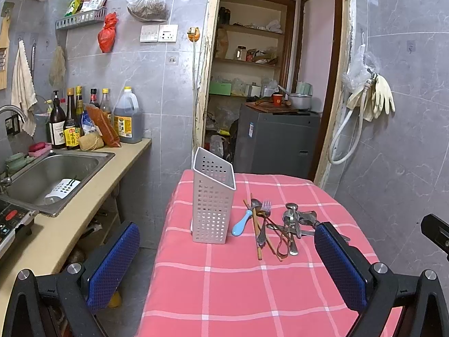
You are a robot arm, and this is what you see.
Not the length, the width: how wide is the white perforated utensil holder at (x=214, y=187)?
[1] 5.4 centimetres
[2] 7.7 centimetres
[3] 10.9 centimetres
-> 2
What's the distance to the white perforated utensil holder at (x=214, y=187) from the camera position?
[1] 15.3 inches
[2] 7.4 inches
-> 1
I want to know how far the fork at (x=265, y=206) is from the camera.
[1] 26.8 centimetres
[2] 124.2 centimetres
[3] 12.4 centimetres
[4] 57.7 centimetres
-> 4
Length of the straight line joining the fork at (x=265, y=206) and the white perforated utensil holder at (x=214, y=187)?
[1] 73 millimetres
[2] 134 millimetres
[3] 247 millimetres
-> 3
